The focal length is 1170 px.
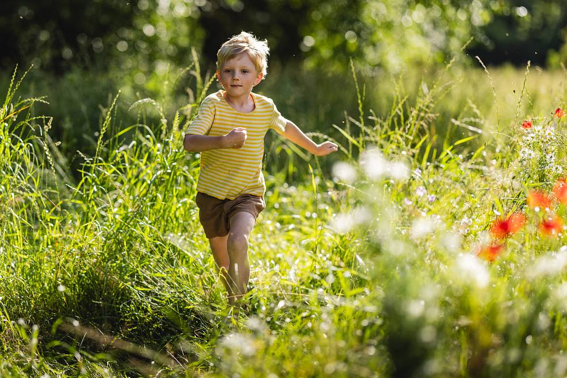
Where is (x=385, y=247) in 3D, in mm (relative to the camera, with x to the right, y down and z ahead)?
(394, 228, 4527)

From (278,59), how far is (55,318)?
707 inches

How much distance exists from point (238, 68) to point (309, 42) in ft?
57.1

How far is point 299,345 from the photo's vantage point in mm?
4168

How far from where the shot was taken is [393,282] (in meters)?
3.83

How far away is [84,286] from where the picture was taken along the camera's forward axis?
5844 mm

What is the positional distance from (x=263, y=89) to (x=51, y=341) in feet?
30.7

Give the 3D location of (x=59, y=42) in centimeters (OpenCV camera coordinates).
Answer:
(-418, -274, 2184)

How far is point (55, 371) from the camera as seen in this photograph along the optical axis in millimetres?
5016

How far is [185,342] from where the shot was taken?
535 cm

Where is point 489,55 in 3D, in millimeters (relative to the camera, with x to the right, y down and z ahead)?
(9628, -6268, 54812)

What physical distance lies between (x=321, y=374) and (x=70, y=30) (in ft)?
62.2

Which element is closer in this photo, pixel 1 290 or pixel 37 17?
pixel 1 290

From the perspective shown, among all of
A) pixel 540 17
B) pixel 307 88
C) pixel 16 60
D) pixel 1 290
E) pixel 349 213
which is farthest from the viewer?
pixel 540 17

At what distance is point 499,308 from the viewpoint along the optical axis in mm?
3855

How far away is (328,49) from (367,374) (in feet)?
67.1

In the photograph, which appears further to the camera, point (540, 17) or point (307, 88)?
point (540, 17)

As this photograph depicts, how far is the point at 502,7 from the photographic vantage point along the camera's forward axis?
18.1m

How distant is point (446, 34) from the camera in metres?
22.0

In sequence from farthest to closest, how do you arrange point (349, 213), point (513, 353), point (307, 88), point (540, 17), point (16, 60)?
1. point (540, 17)
2. point (16, 60)
3. point (307, 88)
4. point (349, 213)
5. point (513, 353)

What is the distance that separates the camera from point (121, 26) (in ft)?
75.8

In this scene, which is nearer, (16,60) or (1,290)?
(1,290)

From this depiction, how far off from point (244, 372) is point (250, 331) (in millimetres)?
1311
